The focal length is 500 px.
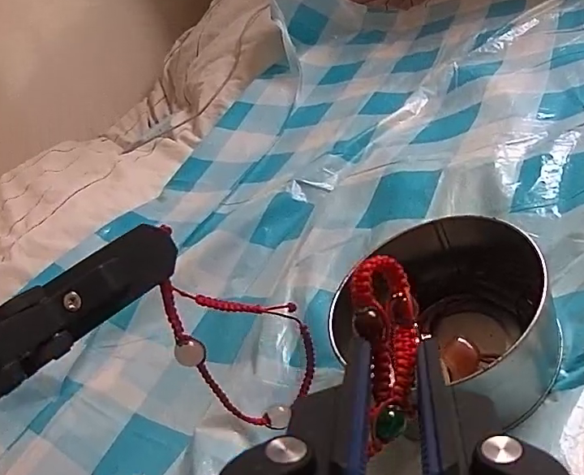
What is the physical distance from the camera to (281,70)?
27.02 inches

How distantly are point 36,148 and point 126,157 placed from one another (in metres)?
0.281

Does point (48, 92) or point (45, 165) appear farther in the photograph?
point (48, 92)

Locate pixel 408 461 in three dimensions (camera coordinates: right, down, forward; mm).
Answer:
(47, 98, 198)

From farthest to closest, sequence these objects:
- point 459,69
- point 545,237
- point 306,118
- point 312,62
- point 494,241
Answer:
point 312,62 → point 306,118 → point 459,69 → point 545,237 → point 494,241

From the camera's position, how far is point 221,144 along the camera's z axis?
1.953ft

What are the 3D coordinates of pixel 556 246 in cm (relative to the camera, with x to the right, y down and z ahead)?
(13.7, 0.5, 23.4)

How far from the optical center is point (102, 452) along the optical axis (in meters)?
0.292

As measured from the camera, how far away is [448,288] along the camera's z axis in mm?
245

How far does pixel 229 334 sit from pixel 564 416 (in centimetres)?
23.0

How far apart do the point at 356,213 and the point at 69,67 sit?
725mm

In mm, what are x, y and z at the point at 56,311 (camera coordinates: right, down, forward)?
(-65, 19, 124)

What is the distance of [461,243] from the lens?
234 millimetres

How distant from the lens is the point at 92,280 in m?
0.135

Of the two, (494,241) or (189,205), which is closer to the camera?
(494,241)

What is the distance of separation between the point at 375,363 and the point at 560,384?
0.118 metres

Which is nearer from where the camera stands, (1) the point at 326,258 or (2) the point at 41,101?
(1) the point at 326,258

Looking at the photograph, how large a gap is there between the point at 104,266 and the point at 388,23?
74.6 cm

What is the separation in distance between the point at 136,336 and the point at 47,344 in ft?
0.858

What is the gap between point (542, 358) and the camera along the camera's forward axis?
17.6 centimetres

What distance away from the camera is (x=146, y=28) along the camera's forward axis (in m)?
0.946

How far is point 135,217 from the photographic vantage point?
1.693ft

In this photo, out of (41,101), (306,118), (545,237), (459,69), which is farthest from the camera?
(41,101)
